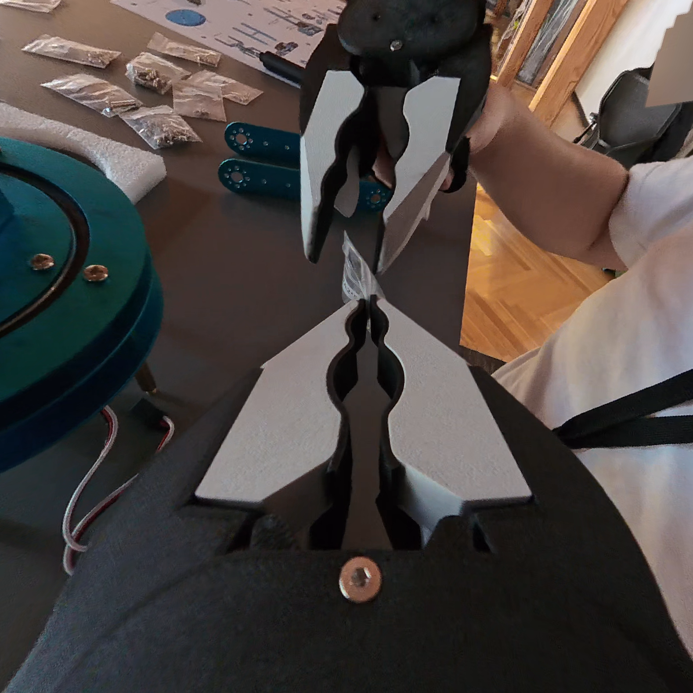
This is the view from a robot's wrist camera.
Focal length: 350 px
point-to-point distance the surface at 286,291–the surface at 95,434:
11.7 cm
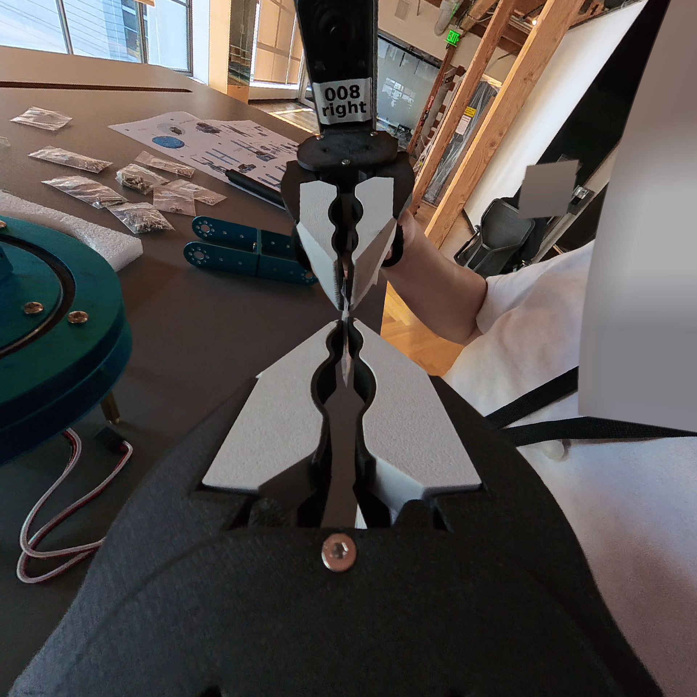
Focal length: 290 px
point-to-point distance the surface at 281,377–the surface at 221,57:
719.6 cm
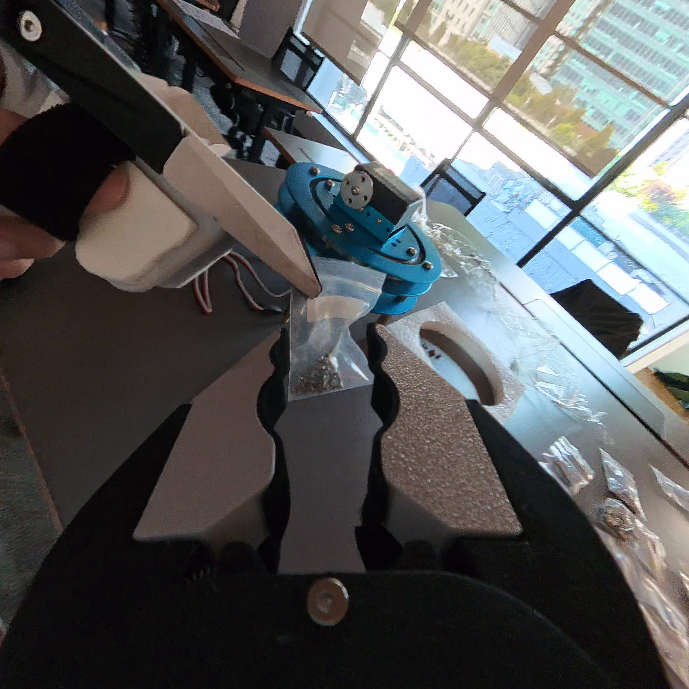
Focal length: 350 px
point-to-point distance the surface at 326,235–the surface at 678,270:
364.3 cm
